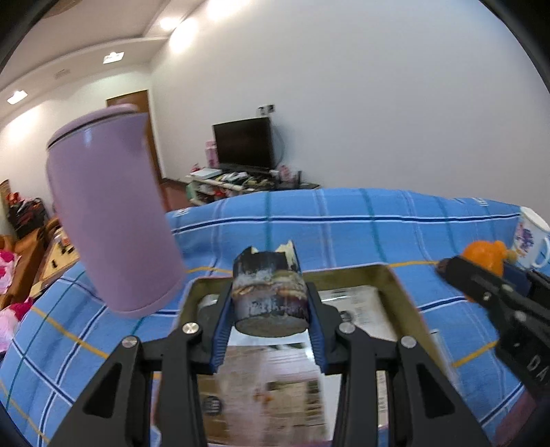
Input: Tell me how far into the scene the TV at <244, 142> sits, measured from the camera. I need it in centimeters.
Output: 172.9 centimeters.
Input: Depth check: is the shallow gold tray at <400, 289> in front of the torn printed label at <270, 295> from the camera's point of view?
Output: No.
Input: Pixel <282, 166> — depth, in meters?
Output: 1.647 meters.
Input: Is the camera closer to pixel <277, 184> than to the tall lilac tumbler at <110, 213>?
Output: No.
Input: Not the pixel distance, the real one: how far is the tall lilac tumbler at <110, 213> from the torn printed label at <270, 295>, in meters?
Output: 0.173 meters.
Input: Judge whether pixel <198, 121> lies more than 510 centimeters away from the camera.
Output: No.
